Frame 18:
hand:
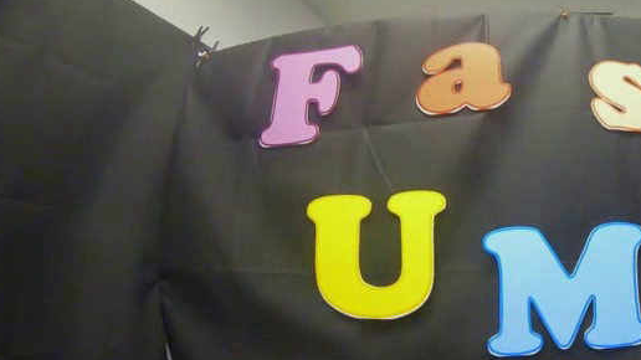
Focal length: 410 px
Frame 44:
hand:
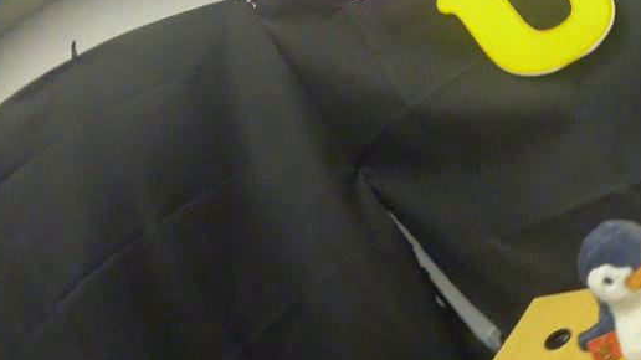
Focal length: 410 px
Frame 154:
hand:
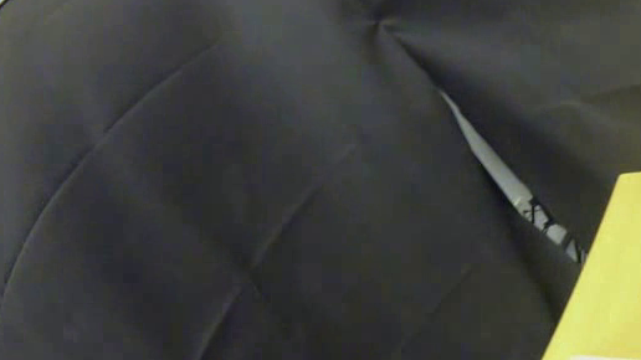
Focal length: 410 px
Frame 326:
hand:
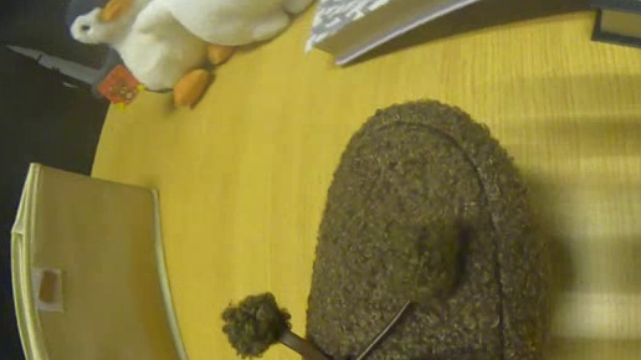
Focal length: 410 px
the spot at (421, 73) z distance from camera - 273 mm
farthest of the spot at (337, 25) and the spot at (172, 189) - the spot at (172, 189)
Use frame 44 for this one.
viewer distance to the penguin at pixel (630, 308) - 334 mm
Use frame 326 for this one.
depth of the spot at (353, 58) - 323 mm
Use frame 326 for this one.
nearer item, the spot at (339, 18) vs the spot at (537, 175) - the spot at (537, 175)
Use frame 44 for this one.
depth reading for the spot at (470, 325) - 1032 mm
